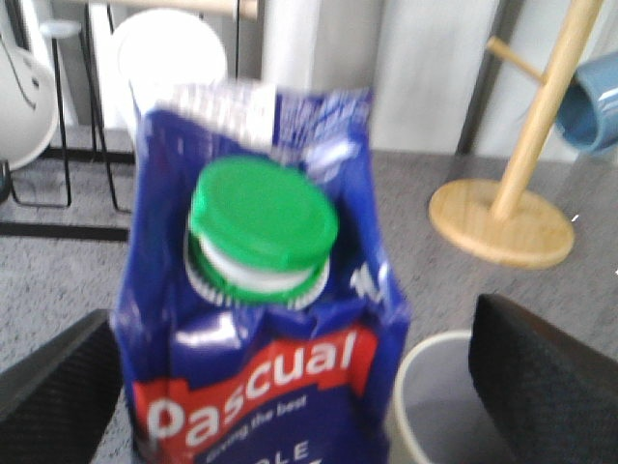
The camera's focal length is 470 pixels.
offset fingertips→the cup seen at (586, 118), gripper frame, all three axes
Use metres.
=> Right: 0.225 m; up: 0.008 m; forward: 0.285 m
Give me the side offset to the wooden mug tree, measured from the fingertips. Use metres.
=> Right: 0.185 m
Would a 0.8 m advance of the TCP along its approach vector fall short of the wooden mug tree?
=> No
